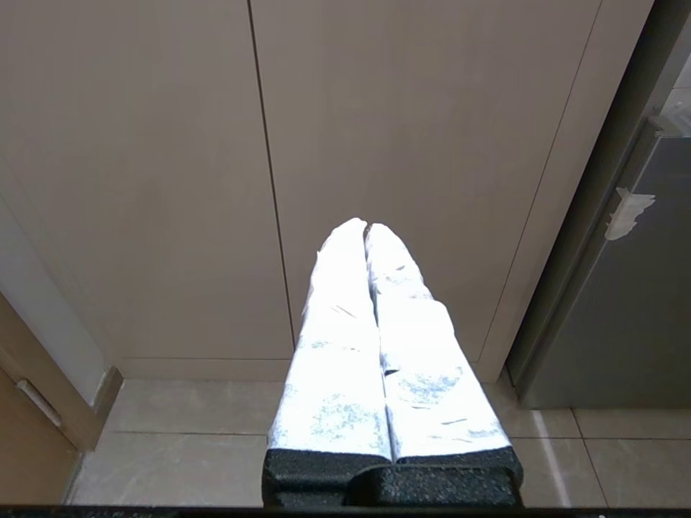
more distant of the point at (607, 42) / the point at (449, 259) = point at (449, 259)
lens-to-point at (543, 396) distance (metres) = 1.13
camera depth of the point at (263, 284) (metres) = 0.99
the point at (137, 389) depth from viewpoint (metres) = 1.23
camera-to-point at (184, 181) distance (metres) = 0.80
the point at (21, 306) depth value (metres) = 0.85
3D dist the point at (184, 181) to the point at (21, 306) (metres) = 0.40
